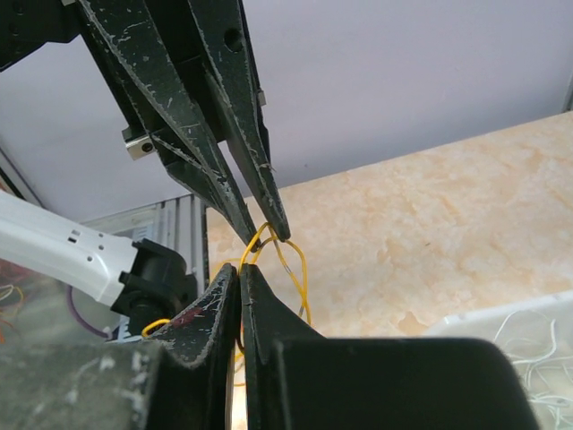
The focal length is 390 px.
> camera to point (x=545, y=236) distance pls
53.5 cm
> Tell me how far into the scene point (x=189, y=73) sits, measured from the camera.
16.9 cm
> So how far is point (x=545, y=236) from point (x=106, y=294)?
54.9 cm
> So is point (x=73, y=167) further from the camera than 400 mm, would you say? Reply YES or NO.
YES
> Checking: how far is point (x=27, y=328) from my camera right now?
55.4 cm
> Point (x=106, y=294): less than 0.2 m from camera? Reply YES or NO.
NO
